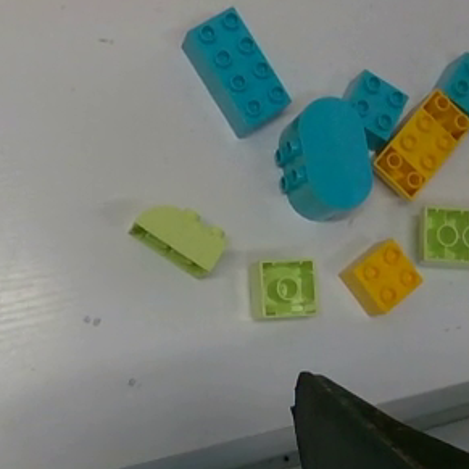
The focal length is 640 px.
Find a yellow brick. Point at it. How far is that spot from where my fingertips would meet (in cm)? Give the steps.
Where the fingertips would meet: at (119, 384), depth ≈ 14.9 cm
Yellow brick: at (382, 276), depth ≈ 35.7 cm
Forward = object depth − fingertip depth = 35.7 − 14.9 = 20.8 cm
Right of the fingertips ≈ 14.1 cm
Down from the fingertips ≈ -3.8 cm
Straight-line distance = √(forward² + right² + down²) = √(20.8² + 14.1² + (-3.8)²) = 25.4 cm
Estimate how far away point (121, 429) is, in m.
0.35
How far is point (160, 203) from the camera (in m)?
0.36
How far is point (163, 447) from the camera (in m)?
0.35
